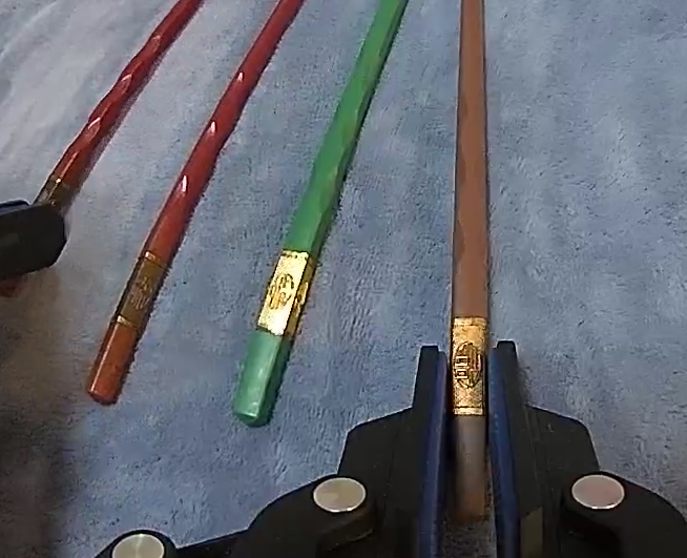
Of the spot at pixel (519, 496) and the spot at pixel (420, 18), the more remote from the camera is the spot at pixel (420, 18).
Given the spot at pixel (674, 284) and the spot at pixel (314, 557), the farther one from the lens is the spot at pixel (674, 284).
From the lens, the spot at pixel (175, 222) is about seventeen centimetres away.
The vector from the spot at pixel (519, 496) to the spot at pixel (420, 18) has a length of fourteen centimetres.
The estimated distance from the spot at pixel (18, 473) to the spot at pixel (674, 284) is seventeen centimetres.
The spot at pixel (314, 557) and the spot at pixel (175, 222) sit about twelve centimetres from each other.
